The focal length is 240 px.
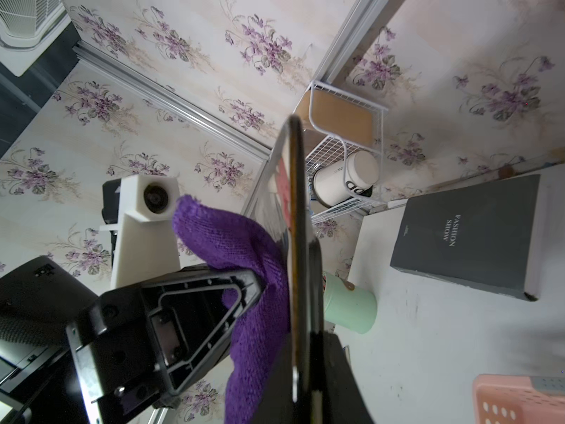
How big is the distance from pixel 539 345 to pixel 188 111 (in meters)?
0.876

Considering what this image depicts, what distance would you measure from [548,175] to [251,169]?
696 millimetres

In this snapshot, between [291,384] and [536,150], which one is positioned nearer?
[291,384]

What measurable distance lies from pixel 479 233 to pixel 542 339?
0.156 metres

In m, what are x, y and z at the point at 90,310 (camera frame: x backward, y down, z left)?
(-0.140, 0.050, 0.103)

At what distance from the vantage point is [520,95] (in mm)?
330

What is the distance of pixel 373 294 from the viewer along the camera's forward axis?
62.5 cm

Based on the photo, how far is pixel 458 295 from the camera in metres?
0.410

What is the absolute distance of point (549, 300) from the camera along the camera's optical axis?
0.949 ft

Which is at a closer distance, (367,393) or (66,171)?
(367,393)

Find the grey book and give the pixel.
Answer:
[467,235]

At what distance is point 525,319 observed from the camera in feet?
1.004

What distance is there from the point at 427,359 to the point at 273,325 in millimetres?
454

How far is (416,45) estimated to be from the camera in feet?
1.136

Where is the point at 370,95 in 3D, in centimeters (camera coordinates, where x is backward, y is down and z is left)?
(-45.9, -21.7, -17.7)

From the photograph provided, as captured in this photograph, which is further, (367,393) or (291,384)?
(367,393)

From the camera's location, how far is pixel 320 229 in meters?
0.837

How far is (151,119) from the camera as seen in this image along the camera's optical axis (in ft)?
2.359
